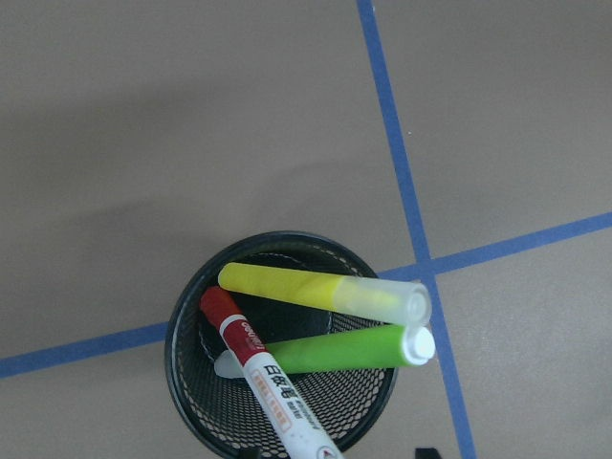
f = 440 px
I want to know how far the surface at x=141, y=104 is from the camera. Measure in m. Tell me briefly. The surface at x=141, y=104 is at a depth of 0.259 m.
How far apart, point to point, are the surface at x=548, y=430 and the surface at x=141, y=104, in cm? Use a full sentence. The vector from the surface at x=548, y=430 to the surface at x=141, y=104 has a length of 32.7 cm.
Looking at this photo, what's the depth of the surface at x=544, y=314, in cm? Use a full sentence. The surface at x=544, y=314 lies at roughly 29.4 cm from the camera.
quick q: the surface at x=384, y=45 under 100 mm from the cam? no
